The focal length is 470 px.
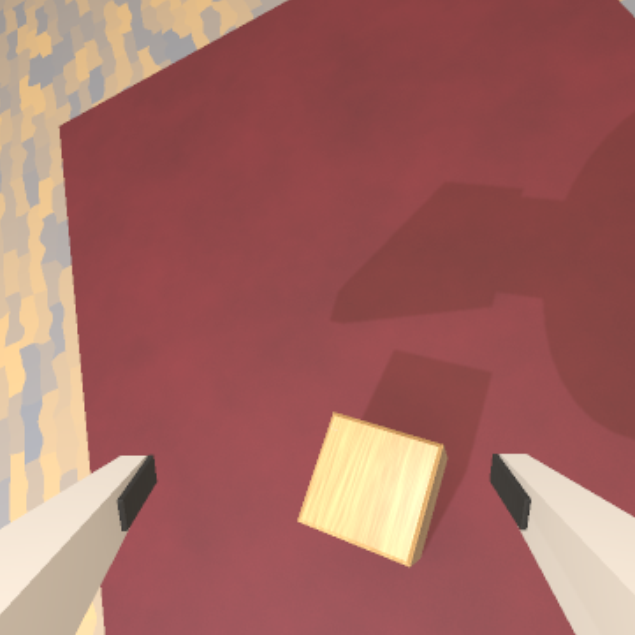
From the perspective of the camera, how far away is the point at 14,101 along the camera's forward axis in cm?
39.6

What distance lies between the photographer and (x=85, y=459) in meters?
0.242

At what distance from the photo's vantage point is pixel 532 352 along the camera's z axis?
7.74 inches

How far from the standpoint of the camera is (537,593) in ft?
0.531

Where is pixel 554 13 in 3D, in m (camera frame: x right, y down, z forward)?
(0.126, -0.160, 0.264)

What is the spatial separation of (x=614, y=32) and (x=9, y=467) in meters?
0.393

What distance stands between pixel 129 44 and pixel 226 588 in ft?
1.271

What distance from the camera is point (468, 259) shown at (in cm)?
22.2

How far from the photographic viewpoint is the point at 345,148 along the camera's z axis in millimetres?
270

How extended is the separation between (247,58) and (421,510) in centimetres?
30.4

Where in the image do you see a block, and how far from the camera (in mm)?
(375, 488), 154 mm

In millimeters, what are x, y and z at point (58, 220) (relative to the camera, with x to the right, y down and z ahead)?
(-175, -64, 323)

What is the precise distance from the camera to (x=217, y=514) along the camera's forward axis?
0.681 feet

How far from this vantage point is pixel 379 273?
0.764ft
